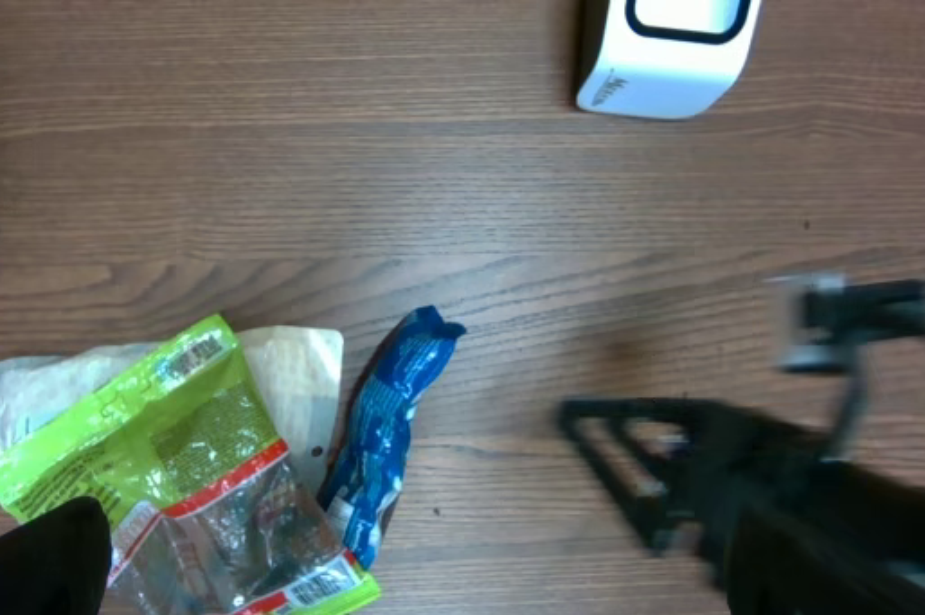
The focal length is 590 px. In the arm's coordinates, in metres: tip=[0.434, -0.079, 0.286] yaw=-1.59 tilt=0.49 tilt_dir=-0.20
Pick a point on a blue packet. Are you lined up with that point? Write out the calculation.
Blue packet: at (416, 349)
Where the gripper would land: (366, 394)
Offset right in the picture ≈ 0.028 m
Offset up in the picture ≈ 0.028 m
Picture right, in the arm's axes = (cos(yaw), sin(yaw)) = (cos(-1.59), sin(-1.59)) = (-0.019, -1.000)
Picture up, in the arm's axes = (-sin(yaw), cos(yaw)) = (1.000, -0.019)
Move = offset right × picture right + offset up × picture up = 0.028 × (-0.019, -1.000) + 0.028 × (1.000, -0.019) = (0.027, -0.029) m
New position = tip + move = (0.434, -0.079) + (0.027, -0.029) = (0.461, -0.108) m
Length of the move = √(0.027² + (-0.029)²) = 0.040 m
Lined up (within 0.02 m)? 0.040 ≥ 0.02, so no
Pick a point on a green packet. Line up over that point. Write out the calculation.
Green packet: at (236, 569)
Where the gripper would land: (366, 394)
Offset right in the picture ≈ -0.070 m
Offset up in the picture ≈ -0.092 m
Picture right, in the arm's axes = (cos(yaw), sin(yaw)) = (cos(-1.59), sin(-1.59)) = (-0.019, -1.000)
Picture up, in the arm's axes = (-sin(yaw), cos(yaw)) = (1.000, -0.019)
Move = offset right × picture right + offset up × picture up = -0.070 × (-0.019, -1.000) + (-0.092) × (1.000, -0.019) = (-0.091, 0.072) m
New position = tip + move = (0.434, -0.079) + (-0.091, 0.072) = (0.343, -0.007) m
Length of the move = √((-0.091)² + 0.072²) = 0.116 m
Lined up before moving (within 0.02 m)? 0.116 ≥ 0.02, so no
